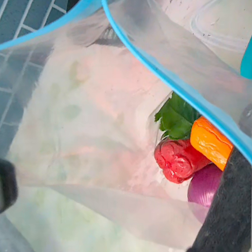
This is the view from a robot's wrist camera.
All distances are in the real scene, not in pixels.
Q: Report the point-to-point distance between the spot at column 190, row 28 and the spot at column 41, row 11.
A: Around 0.364m.
Q: Tell me the distance from the camera to the spot at column 190, row 144.
A: Around 0.335m.
Q: Find the depth of the spot at column 190, row 28.
A: Around 0.440m.
Q: Which of the spot at column 27, row 10 and the spot at column 210, row 19 is the camera farther from?
A: The spot at column 27, row 10.
Q: What's the z-distance of the spot at column 241, row 27 from the camera?
A: Around 0.383m.
Q: how far is it the spot at column 241, row 27 to the spot at column 6, row 37
A: Around 0.469m.
